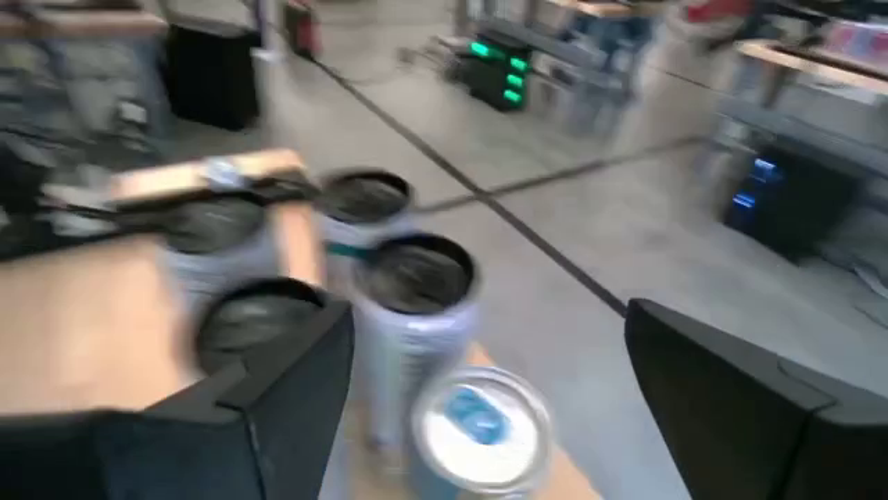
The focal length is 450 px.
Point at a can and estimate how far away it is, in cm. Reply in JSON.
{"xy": [479, 418], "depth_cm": 17.4}
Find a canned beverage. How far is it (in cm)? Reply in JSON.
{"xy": [219, 250], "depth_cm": 19.9}
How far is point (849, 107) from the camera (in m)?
2.293
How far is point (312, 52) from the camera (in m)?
3.885
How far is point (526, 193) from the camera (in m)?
2.588
